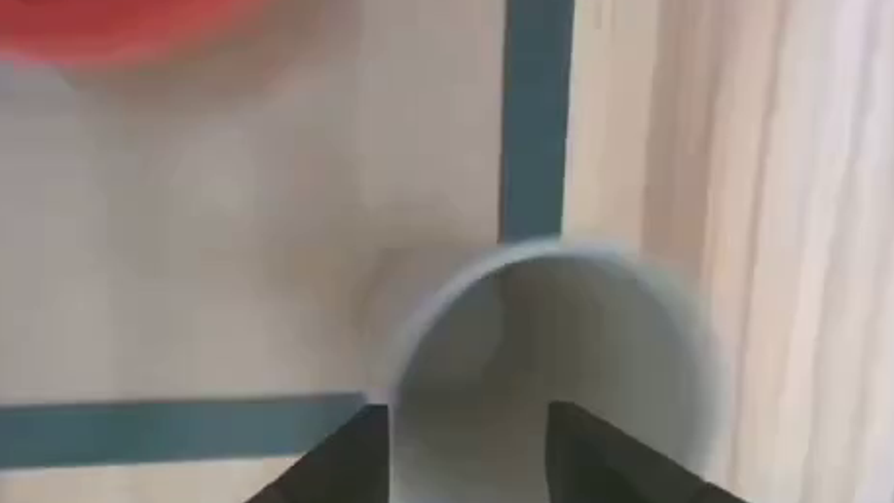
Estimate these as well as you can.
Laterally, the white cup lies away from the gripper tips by 3.2cm to the right.
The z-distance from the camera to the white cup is 22.9cm.
